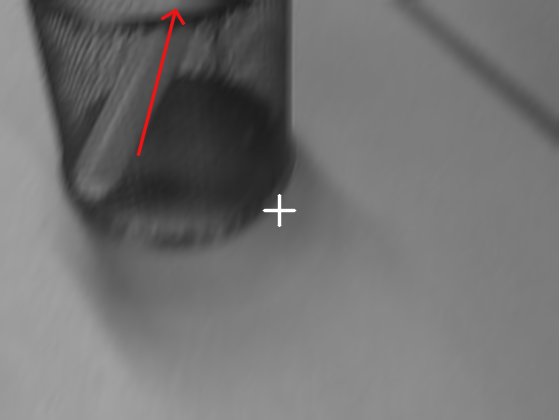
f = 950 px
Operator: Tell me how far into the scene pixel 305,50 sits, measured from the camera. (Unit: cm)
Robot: 36.8
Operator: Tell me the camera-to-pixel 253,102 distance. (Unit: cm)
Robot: 28.3
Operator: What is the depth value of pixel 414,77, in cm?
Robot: 35.7
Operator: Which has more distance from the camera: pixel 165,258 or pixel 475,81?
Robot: pixel 475,81
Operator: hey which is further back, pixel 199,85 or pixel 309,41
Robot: pixel 309,41
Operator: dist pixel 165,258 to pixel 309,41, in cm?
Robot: 11.6
